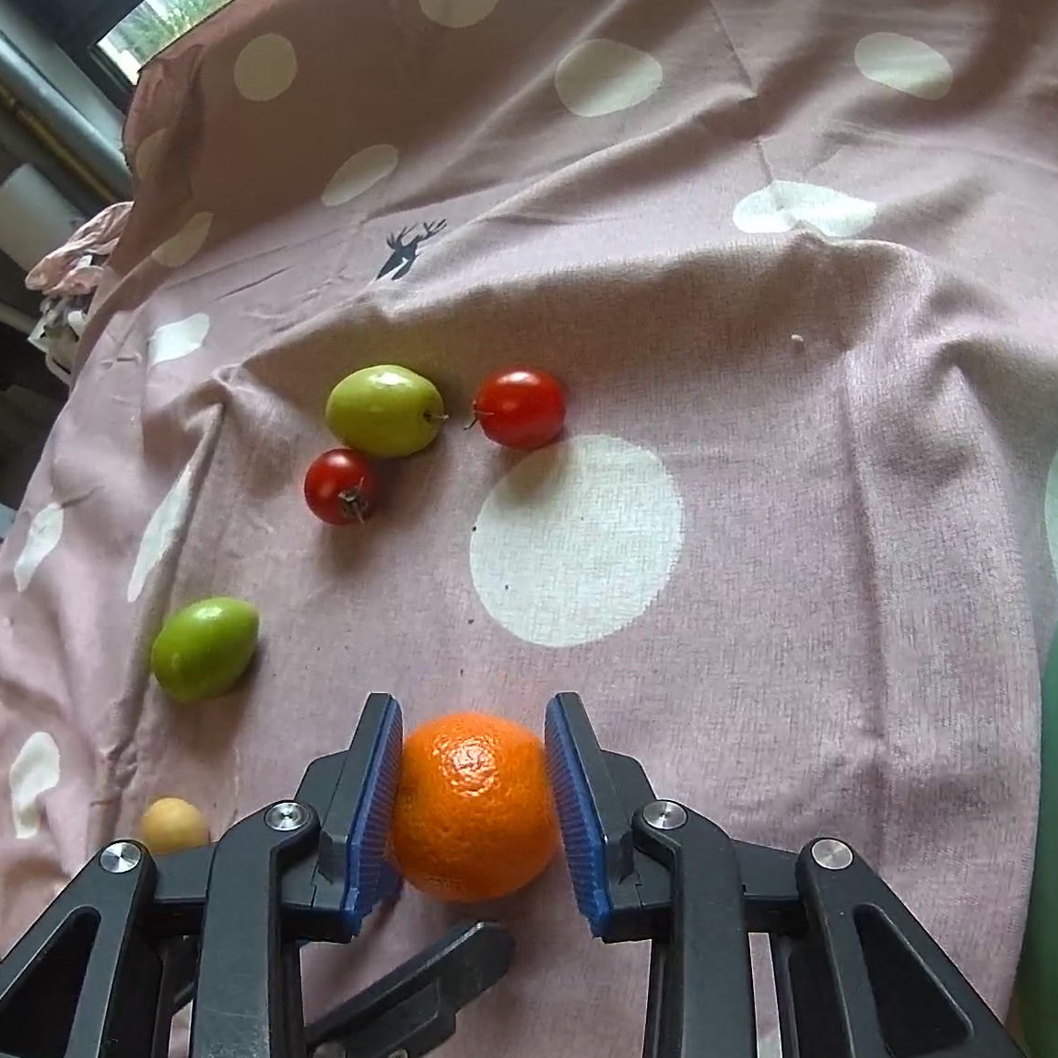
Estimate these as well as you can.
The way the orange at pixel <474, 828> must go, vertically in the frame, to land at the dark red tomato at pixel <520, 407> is up.
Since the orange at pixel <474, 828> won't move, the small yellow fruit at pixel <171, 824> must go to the right in the image to meet it.
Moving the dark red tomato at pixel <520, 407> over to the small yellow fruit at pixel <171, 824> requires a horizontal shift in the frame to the left.
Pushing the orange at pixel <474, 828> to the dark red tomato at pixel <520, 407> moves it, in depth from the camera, farther
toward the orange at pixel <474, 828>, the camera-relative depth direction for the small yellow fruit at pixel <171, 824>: closer
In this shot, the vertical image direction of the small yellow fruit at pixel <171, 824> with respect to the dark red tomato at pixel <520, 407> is down.
